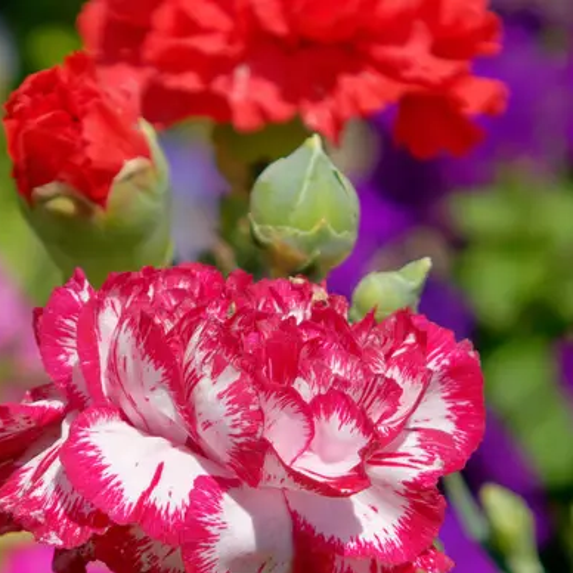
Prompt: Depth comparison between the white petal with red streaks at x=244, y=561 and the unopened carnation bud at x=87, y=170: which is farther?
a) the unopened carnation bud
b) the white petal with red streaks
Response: a) the unopened carnation bud

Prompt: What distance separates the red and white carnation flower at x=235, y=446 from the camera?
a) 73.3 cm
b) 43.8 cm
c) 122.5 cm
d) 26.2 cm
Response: d) 26.2 cm

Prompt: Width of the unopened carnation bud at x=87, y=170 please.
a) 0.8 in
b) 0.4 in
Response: a) 0.8 in

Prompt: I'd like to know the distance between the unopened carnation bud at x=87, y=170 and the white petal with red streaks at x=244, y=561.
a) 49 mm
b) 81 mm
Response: b) 81 mm

